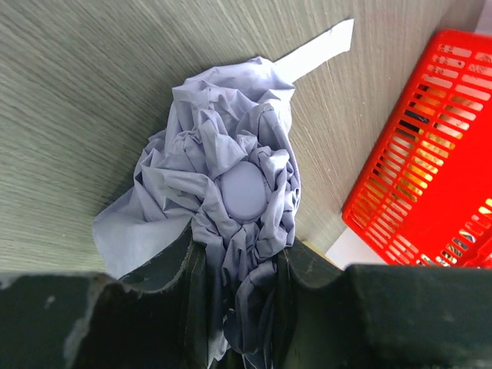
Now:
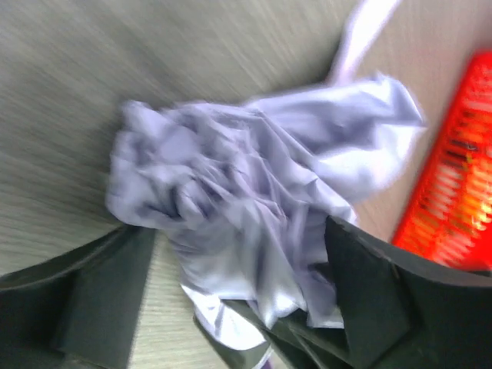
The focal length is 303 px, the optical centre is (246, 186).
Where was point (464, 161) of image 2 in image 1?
[416, 131]
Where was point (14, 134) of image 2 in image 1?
out of view
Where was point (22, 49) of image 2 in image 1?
out of view
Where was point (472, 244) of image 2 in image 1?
[411, 208]
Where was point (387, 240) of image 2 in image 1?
[341, 200]
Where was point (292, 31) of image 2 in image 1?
out of view
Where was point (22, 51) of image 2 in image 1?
out of view
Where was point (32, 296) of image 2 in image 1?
on the gripper
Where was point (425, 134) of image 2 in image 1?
[385, 102]
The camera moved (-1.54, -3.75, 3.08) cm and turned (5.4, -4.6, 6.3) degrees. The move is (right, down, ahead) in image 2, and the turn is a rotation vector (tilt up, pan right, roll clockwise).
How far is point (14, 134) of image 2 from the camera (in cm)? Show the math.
Same point in image 1: out of view, so can't triangulate
Estimated depth ~ 9.9 cm
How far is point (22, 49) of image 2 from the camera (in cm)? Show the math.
Same point in image 1: out of view, so can't triangulate
Estimated depth ~ 9.2 cm
